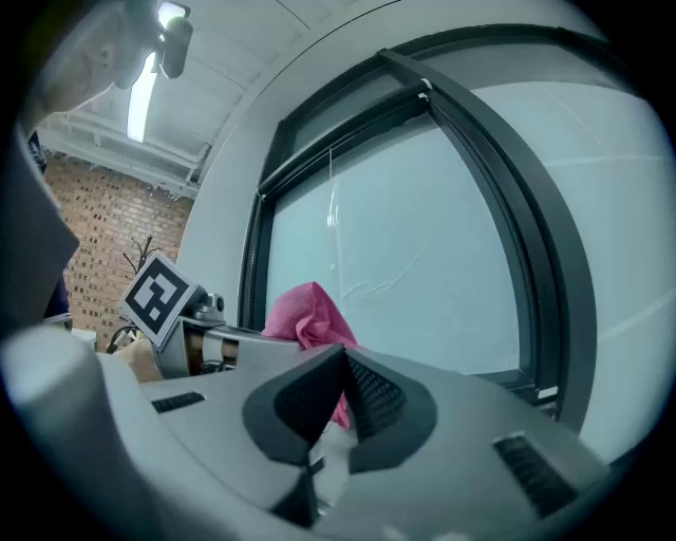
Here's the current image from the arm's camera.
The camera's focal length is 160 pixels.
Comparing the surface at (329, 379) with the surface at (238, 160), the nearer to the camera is the surface at (329, 379).
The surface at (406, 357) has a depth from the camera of 12 inches.
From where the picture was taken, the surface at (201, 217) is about 21 inches away.
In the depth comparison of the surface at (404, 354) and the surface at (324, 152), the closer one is the surface at (404, 354).
